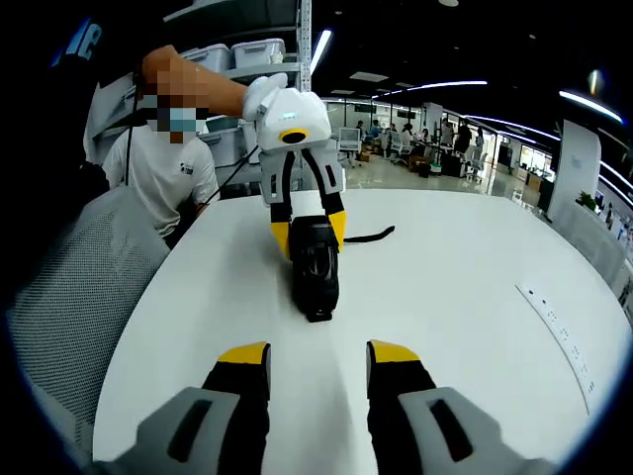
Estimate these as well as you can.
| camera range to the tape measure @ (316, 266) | 19.2 cm |
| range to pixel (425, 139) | 418.2 cm |
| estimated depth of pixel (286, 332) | 19.4 cm |
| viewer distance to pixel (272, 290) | 24.4 cm |
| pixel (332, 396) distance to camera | 13.6 cm |
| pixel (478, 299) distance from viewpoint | 21.2 cm |
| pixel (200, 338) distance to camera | 17.7 cm |
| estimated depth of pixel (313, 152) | 22.2 cm |
